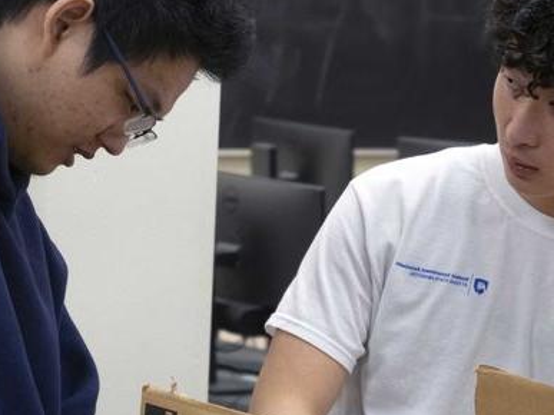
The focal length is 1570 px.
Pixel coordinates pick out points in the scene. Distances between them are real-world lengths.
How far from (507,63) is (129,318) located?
104 cm

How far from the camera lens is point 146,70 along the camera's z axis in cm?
136

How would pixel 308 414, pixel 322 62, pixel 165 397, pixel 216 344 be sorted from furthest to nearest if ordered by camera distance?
pixel 322 62 → pixel 216 344 → pixel 308 414 → pixel 165 397

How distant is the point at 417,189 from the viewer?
1849mm

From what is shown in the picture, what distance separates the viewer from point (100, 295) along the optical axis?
2555mm

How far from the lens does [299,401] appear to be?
1733 mm

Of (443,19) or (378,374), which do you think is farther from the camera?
(443,19)

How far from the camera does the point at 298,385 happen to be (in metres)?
1.74

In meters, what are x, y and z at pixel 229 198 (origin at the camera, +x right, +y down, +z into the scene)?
(-0.14, -0.03, 4.54)

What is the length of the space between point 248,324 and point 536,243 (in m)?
3.12

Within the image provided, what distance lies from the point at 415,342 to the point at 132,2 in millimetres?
628

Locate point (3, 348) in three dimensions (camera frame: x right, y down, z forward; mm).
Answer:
(-234, 121, 1345)

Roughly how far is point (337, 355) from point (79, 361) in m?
0.31

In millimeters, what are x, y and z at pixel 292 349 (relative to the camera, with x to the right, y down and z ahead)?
(18, 160, 1761)

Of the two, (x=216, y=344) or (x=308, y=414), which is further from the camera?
(x=216, y=344)

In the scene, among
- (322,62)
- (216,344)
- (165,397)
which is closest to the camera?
(165,397)

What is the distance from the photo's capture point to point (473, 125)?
23.7ft

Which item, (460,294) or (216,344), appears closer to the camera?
(460,294)

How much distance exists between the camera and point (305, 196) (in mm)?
4351

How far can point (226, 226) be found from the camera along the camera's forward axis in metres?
4.59

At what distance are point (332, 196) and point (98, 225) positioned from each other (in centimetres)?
281

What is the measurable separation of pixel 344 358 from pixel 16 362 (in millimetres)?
510

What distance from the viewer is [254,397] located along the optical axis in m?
1.79
